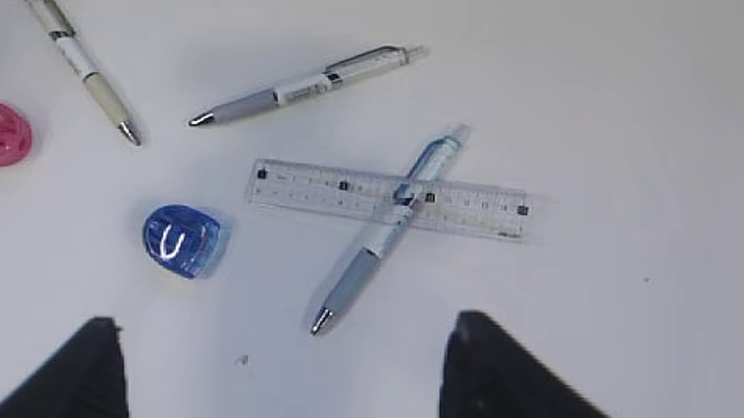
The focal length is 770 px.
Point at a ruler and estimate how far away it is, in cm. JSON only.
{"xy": [459, 208], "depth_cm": 43.5}
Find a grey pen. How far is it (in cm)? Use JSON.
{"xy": [385, 58], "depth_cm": 46.4}
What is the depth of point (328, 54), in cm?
47.6
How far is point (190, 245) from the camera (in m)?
0.43
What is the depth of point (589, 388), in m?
0.41
